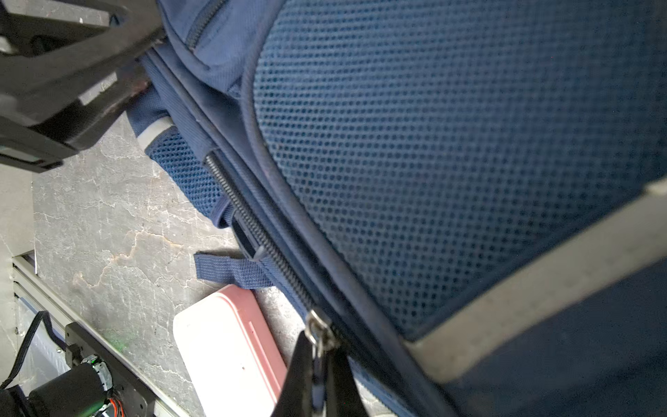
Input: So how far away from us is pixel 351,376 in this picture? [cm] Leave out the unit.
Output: 7
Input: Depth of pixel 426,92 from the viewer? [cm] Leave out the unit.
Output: 7
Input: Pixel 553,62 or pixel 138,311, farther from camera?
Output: pixel 138,311
